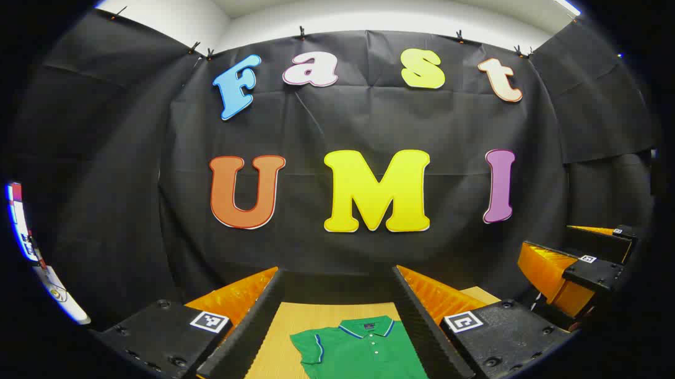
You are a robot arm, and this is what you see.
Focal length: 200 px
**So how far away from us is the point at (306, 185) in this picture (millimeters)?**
586 millimetres

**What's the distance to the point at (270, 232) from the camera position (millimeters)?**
570 millimetres

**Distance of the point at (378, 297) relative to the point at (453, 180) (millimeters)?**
507 millimetres

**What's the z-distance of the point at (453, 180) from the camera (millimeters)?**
561 millimetres

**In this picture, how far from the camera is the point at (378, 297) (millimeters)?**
558 millimetres

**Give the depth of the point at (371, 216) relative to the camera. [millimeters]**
567 millimetres

